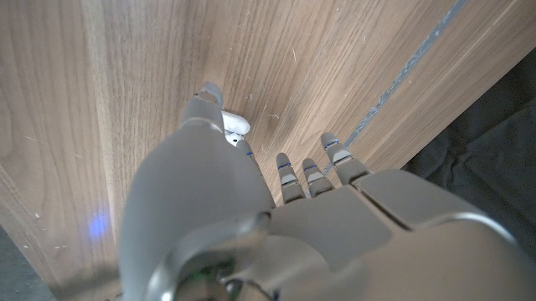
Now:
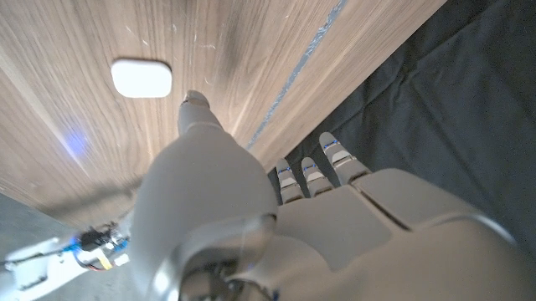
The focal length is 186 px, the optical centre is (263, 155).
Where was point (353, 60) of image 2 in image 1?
[399, 140]
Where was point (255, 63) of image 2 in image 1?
[309, 135]
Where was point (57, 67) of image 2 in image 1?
[142, 123]
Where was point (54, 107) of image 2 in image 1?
[120, 161]
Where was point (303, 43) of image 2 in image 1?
[355, 120]
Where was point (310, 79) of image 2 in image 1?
[356, 156]
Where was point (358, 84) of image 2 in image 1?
[401, 165]
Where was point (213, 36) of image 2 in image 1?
[280, 107]
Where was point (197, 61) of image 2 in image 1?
[260, 128]
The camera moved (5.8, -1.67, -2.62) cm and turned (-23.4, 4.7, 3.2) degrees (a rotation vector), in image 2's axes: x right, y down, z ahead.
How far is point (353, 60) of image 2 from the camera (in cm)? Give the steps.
Match in image 1: (399, 140)
Lens distortion: small, but non-square pixels can throw off triangulation
Depth by eye ≈ 39.8 cm
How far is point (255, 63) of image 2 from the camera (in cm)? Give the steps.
Match in image 1: (309, 135)
Lens distortion: small, but non-square pixels can throw off triangulation
Depth by eye ≈ 28.7 cm
